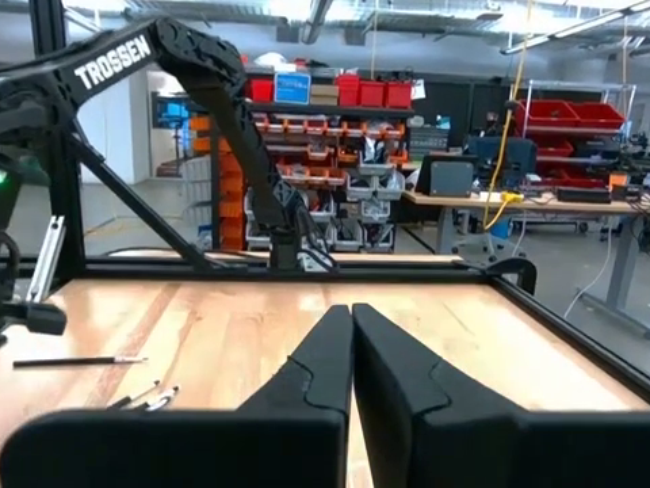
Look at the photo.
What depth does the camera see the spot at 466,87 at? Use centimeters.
Somewhere near 458.8 centimeters.
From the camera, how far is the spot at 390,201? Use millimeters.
The spot at 390,201 sits about 2316 millimeters away.
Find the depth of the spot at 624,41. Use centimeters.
Estimated at 475.7 centimeters.
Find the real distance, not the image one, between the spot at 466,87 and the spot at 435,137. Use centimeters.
Approximately 108.3 centimeters.
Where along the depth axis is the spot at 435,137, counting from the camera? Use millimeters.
It's 3900 millimeters away.
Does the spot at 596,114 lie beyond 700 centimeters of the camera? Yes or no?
No
